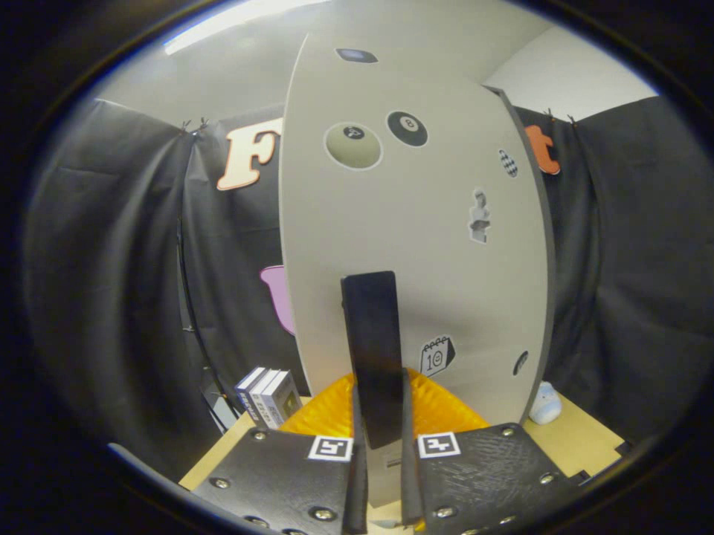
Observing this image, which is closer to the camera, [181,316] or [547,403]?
[547,403]

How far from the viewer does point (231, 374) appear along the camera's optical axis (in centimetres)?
75.3

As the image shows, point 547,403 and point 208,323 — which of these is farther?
point 208,323

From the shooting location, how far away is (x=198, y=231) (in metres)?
0.754

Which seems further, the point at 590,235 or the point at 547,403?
the point at 590,235

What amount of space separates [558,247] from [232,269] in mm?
1270

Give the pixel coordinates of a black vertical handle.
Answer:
[372,349]

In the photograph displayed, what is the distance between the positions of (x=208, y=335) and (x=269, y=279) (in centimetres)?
35.2

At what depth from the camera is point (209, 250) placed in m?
0.757

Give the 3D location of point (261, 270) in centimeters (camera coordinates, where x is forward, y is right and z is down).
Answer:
(77.1, -31.9, 0.7)

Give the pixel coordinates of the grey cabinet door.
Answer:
(417,244)

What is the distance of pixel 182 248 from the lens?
731mm

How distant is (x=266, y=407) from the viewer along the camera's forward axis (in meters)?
0.510

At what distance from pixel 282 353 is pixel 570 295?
121.5 centimetres

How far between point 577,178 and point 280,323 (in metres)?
1.443

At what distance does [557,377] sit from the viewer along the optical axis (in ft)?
2.696

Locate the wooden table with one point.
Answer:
(583,439)

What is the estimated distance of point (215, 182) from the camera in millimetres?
768

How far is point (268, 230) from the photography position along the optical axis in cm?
76.8

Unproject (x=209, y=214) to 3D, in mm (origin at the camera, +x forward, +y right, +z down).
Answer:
(763, -548, -226)
